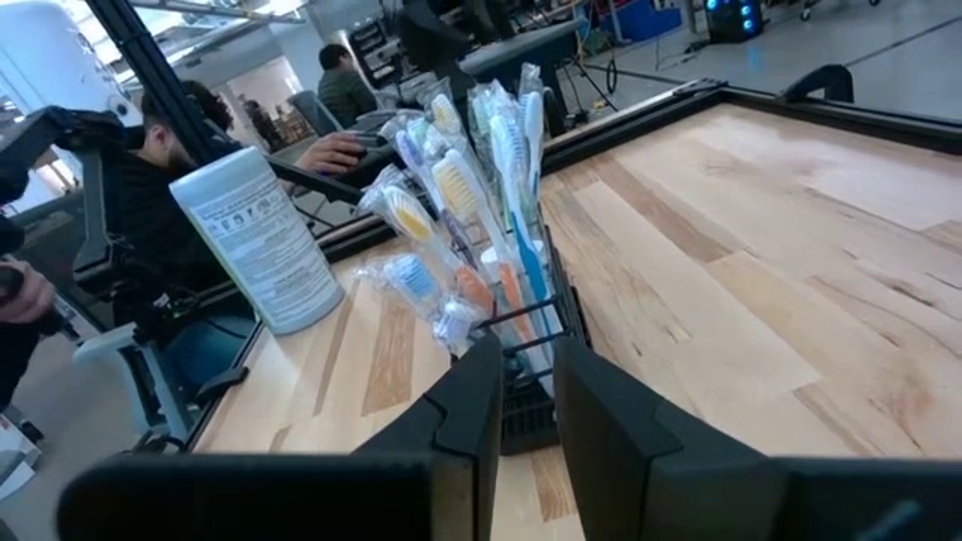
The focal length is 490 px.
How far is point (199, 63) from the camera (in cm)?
434.1
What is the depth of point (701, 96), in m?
0.73
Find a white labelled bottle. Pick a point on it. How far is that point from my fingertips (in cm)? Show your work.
Where the fingertips would meet: pixel (529, 356), depth ≈ 10.9 cm
White labelled bottle: pixel (232, 197), depth ≈ 53.2 cm
Forward = object depth - fingertip depth = 53.2 - 10.9 = 42.3 cm
Right of the fingertips ≈ -28.4 cm
Down from the fingertips ≈ -10.1 cm
Total distance = √(forward² + right² + down²) = √(42.3² + (-28.4)² + (-10.1)²) = 51.9 cm
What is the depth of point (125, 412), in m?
2.63
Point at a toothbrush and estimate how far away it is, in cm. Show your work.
Position in the image: (412, 218)
Edge pixels: (387, 188), (488, 310)
Span in pixels = √((488 - 387)² + (310 - 188)²) = 158 px
Actual span ≈ 7.5 cm
Distance = focal length · actual span / span in pixels = 490 · 7.5 / 158 = 23.3 cm
